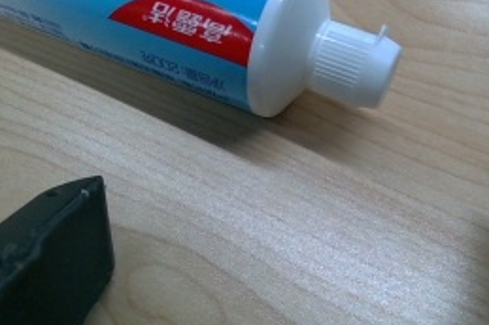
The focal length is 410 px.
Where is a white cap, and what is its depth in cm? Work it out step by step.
Location: (354, 53)
Edge pixels: (314, 51), (393, 73)
Size in pixels = sqrt((393 - 314)**2 + (73 - 51)**2) = 82 px
True size ~ 1.8 cm
Distance = focal length * true size / size in pixels = 410 * 1.8 / 82 = 9.0 cm
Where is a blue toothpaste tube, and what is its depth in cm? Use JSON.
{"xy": [204, 12], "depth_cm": 8.9}
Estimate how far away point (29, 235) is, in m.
0.060
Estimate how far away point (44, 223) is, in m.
0.063
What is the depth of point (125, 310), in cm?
9.3
